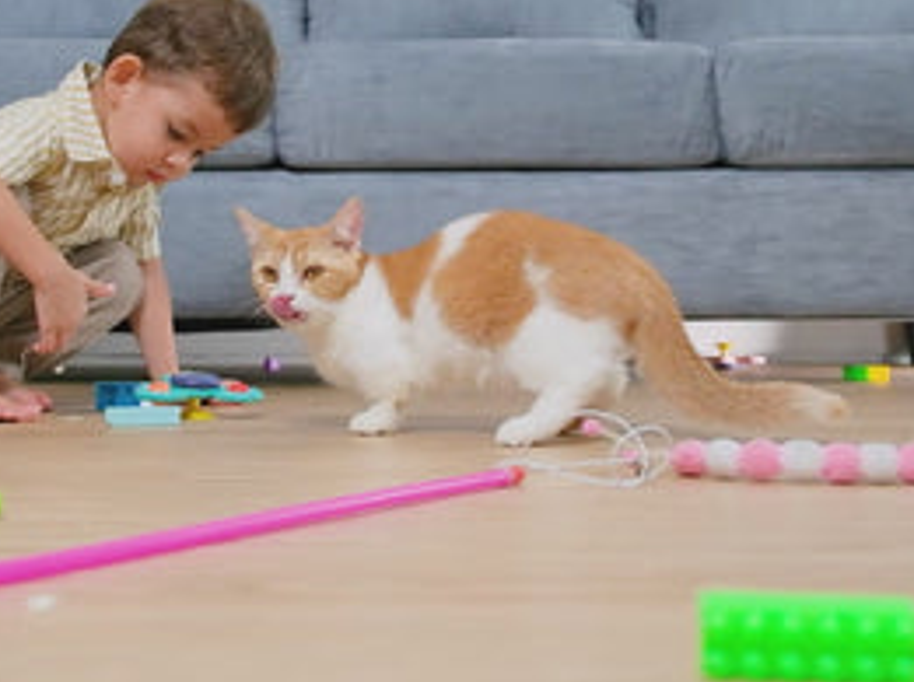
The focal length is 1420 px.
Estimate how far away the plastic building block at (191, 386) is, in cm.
183.6
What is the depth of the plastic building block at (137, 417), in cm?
167.0
